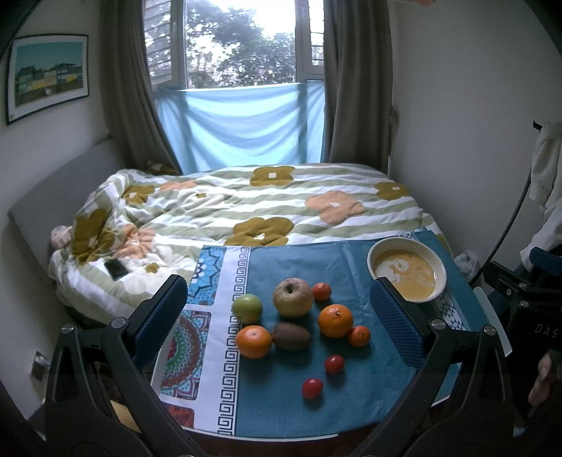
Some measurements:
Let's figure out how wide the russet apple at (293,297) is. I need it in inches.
2.7 in

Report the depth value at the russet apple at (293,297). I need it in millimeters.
342 mm

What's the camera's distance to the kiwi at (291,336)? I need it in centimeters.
30.4 cm

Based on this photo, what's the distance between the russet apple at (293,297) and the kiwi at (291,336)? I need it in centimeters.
6.8 cm

